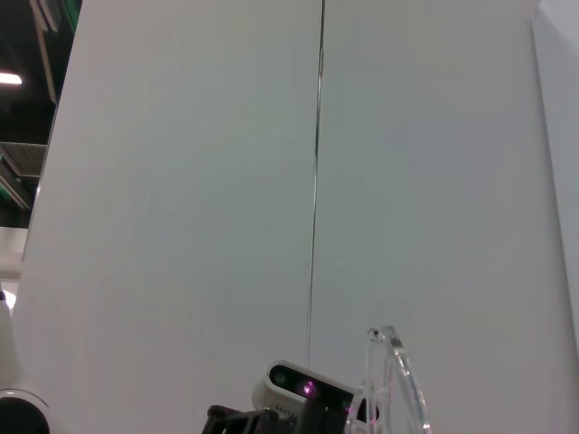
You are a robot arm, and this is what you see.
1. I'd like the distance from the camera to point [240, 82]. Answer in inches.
33.6 in
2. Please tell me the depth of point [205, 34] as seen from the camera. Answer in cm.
88.0 cm
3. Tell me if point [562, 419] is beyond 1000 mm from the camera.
No
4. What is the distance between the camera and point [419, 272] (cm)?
76.6 cm
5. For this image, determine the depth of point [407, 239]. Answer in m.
0.782 m
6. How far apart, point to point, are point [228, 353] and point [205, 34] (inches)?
19.7 in
